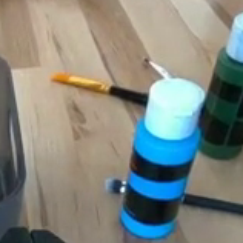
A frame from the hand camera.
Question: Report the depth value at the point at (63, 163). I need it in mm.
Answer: 363

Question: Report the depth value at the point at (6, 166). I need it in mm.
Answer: 340

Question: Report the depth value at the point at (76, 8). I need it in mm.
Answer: 554

